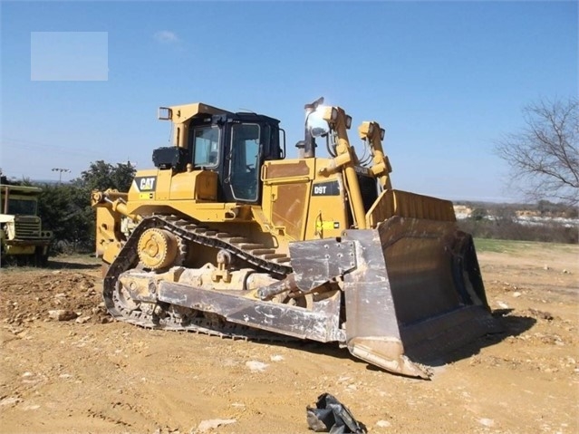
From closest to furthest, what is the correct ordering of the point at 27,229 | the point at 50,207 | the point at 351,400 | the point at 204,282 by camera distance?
the point at 351,400
the point at 204,282
the point at 27,229
the point at 50,207

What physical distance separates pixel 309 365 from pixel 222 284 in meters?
1.76

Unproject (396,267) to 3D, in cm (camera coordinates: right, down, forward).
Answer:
(118, 56, 606)

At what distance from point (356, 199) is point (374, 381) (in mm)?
2104

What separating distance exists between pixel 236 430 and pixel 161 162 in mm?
4928

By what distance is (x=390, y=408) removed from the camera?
14.3 feet

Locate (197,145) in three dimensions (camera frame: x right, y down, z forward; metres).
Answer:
(-1.34, -1.05, 8.00)

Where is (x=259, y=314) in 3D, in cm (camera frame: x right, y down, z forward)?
(-33, 109, 611)

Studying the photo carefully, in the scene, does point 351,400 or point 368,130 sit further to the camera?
point 368,130

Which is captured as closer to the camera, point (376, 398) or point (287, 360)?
point (376, 398)

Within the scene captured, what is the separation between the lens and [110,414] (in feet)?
13.9

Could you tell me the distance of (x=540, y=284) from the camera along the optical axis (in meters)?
13.8

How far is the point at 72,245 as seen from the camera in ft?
71.2

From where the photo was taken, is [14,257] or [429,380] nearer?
[429,380]

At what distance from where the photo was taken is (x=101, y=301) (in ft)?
29.5

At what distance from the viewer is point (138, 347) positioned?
6.27 meters

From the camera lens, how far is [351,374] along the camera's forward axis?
17.3 ft

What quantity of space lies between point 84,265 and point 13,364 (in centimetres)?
1165

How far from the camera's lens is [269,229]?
23.3 feet

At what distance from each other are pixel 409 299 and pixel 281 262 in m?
1.54

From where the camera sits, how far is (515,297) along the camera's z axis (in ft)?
35.8

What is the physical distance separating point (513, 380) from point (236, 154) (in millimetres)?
4483

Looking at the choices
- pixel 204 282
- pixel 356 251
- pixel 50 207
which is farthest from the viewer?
pixel 50 207
